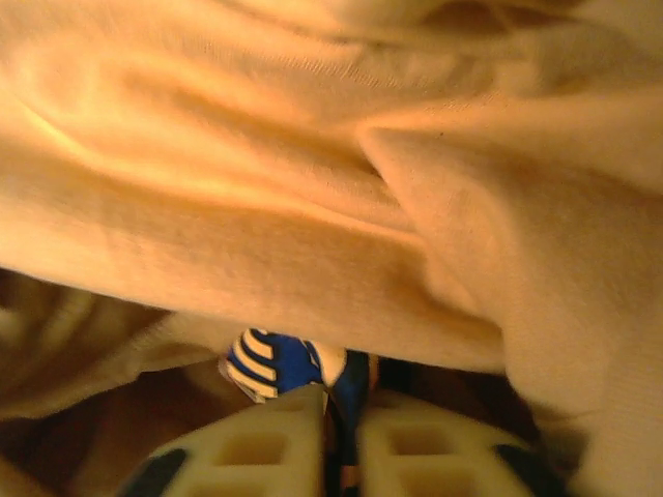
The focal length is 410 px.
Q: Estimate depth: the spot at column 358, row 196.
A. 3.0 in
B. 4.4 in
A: A.
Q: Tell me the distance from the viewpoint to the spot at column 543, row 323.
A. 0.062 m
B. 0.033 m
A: A.
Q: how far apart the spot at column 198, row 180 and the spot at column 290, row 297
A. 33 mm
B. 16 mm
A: A.
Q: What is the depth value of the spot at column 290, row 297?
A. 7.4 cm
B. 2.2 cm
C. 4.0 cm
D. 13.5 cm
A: A.
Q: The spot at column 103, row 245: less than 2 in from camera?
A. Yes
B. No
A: B.
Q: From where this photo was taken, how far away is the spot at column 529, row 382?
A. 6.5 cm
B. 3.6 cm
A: A.
